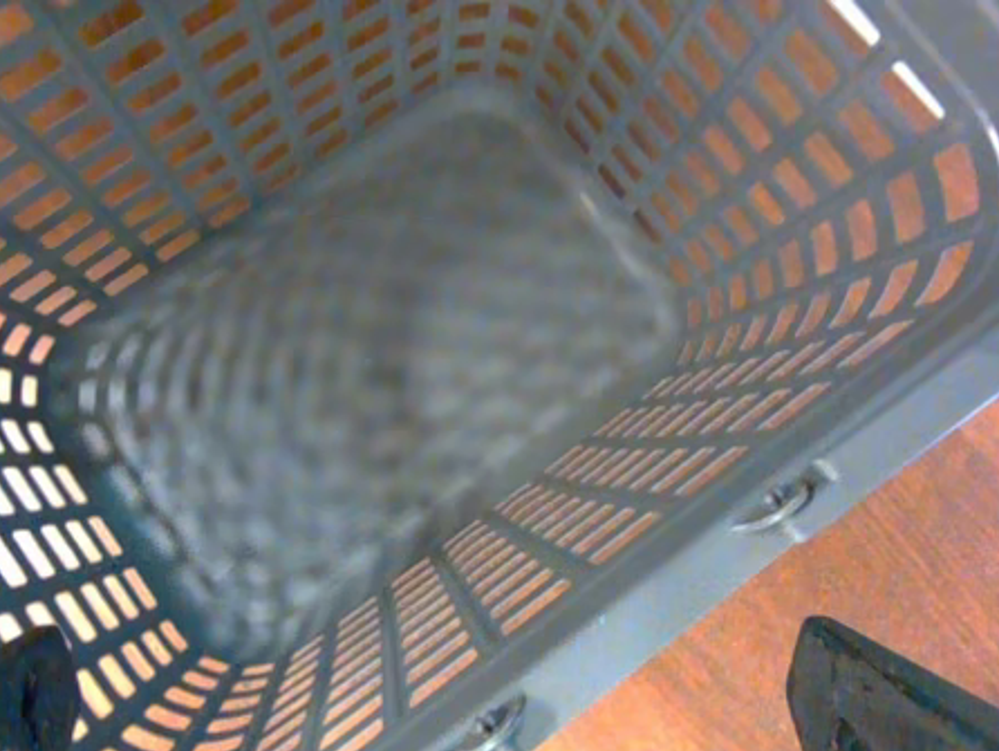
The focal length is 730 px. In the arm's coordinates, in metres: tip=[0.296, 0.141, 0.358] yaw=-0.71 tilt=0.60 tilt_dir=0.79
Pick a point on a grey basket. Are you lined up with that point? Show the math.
Grey basket: at (574, 272)
Going straight down, the gripper lands at: (408, 542)
Offset right in the image: about 0.102 m
Offset up in the image: about 0.171 m
Image right, in the arm's axes = (cos(yaw), sin(yaw)) = (cos(-0.71), sin(-0.71)) = (0.758, -0.652)
Image up, in the arm's axes = (-sin(yaw), cos(yaw)) = (0.652, 0.758)
Move = offset right * image right + offset up * image up = 0.102 * (0.758, -0.652) + 0.171 * (0.652, 0.758) = (0.189, 0.063) m
Target = tip + move = (0.296, 0.141) + (0.189, 0.063) = (0.485, 0.204) m
Distance to move = sqrt(0.189^2 + 0.063^2) = 0.199 m
Lined up (within 0.02 m)? 0.199 >= 0.02, so no
